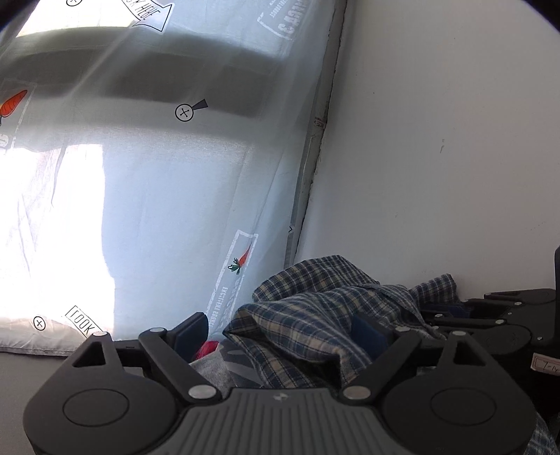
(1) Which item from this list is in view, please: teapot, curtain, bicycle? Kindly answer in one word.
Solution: Curtain
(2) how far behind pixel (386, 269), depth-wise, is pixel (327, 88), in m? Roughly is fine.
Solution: 0.07 m
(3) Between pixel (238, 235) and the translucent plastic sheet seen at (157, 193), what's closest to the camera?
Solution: The translucent plastic sheet seen at (157, 193)
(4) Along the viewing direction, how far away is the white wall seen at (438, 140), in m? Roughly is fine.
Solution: 0.26 m
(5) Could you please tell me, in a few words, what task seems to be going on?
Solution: Handling a patterned cloth
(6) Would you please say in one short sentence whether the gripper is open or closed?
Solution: The gripper appears to be open.
